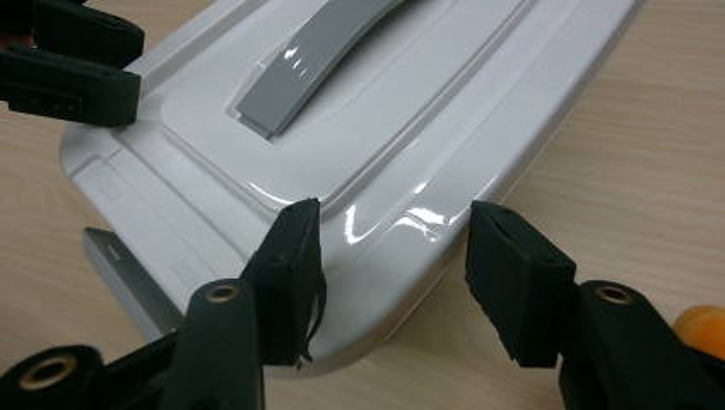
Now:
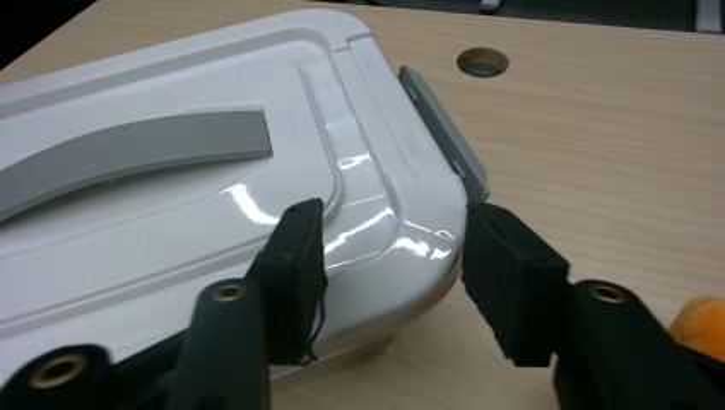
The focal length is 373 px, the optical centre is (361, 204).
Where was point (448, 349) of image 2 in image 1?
[439, 347]
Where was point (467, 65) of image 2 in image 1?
hidden
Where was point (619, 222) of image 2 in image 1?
[628, 213]
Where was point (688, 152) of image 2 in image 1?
[711, 134]
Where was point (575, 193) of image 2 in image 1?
[581, 182]
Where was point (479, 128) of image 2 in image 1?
hidden
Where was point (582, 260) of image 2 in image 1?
[584, 254]
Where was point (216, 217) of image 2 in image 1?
[171, 229]
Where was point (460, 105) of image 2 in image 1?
hidden
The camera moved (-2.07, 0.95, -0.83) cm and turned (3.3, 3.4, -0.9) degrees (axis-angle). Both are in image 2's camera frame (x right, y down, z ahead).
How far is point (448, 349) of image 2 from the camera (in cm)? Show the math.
Match in image 1: (439, 347)
Lens distortion: small
Corrected for the turn = (439, 347) rotated by (-3.3, -3.4, 0.9) degrees = (415, 372)
Disparity in x = 415 - 448 = -33 px
Pixels from centre = 415 - 361 = 54 px
Depth = (focal length * move right - pixels from centre * move ahead) / disparity = (373 * (-2.07) - 54 * (-0.83)) / (-33) = (-772.11 - (-44.82)) / (-33) = -727.29 / (-33) = 22.0 cm
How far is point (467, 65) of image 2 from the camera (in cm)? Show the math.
Match in image 1: hidden, so can't triangulate
Estimated depth: about 38.8 cm
